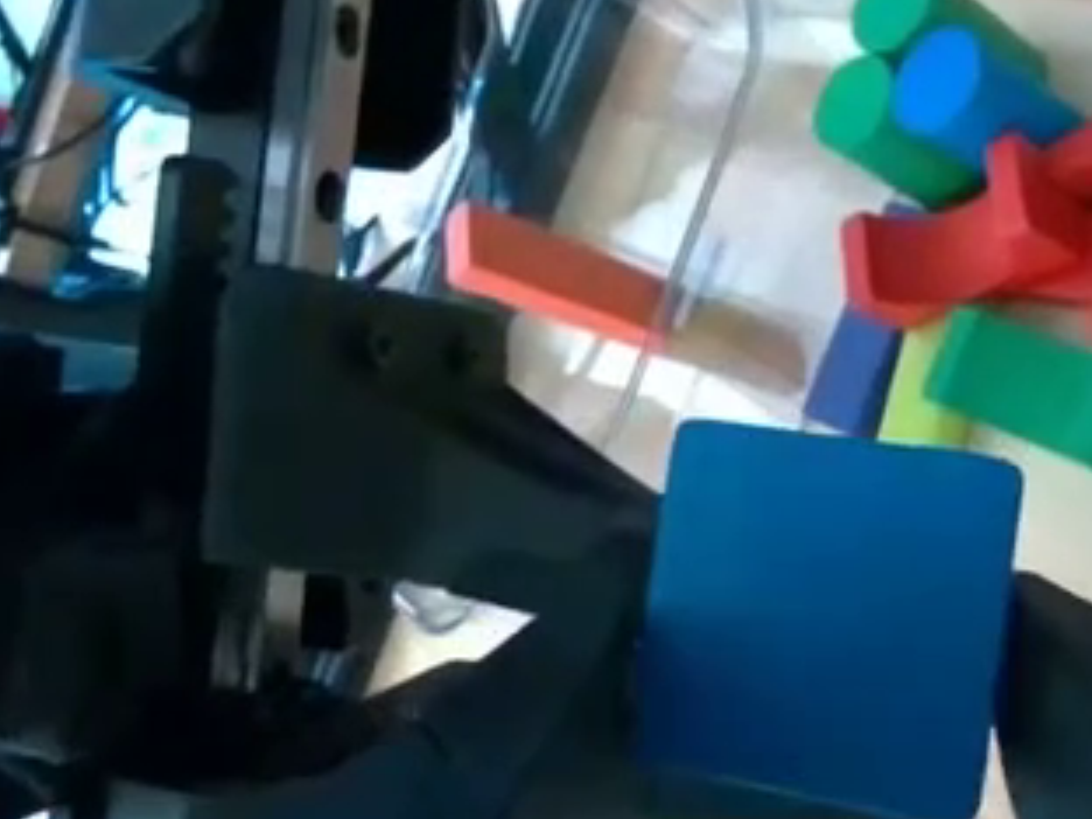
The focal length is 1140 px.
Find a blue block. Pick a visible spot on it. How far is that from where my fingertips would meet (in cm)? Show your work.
Where the fingertips would meet: pixel (809, 634), depth ~ 11.0 cm
Blue block: pixel (827, 593), depth ~ 9.6 cm
Ahead = object depth - fingertip depth = 9.6 - 11.0 = -1.4 cm
Right of the fingertips ~ 0.0 cm
Down from the fingertips ~ -0.6 cm
Straight-line distance = sqrt(ahead**2 + right**2 + down**2) = sqrt((-1.4)**2 + 0.0**2 + (-0.6)**2) = 1.5 cm
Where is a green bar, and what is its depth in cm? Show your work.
Position in the image: (859, 131)
Edges: (832, 78), (941, 206)
Size in the image = sqrt((941 - 832)**2 + (206 - 78)**2) = 168 px
True size ~ 5.1 cm
Depth = focal length * true size / size in the image = 1140 * 5.1 / 168 = 34.6 cm
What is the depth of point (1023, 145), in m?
0.305
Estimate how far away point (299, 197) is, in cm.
13.3
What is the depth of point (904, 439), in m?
0.347
